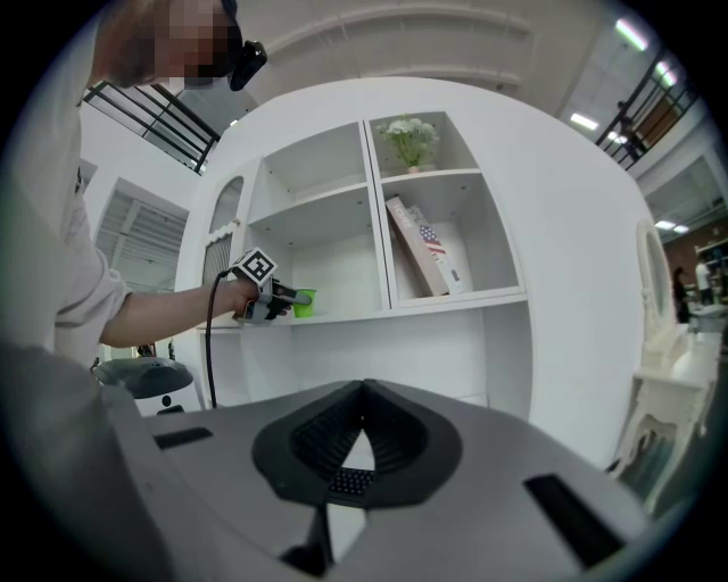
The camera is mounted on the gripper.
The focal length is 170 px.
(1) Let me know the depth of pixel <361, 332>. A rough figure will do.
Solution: roughly 58 cm
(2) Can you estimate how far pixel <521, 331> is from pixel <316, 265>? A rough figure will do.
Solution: roughly 67 cm
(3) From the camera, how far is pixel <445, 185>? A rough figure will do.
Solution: roughly 39 cm
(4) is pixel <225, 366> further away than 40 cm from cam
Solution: yes
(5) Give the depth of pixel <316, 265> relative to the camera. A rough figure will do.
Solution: roughly 66 cm
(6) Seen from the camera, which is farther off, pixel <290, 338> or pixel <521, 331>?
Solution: pixel <290, 338>
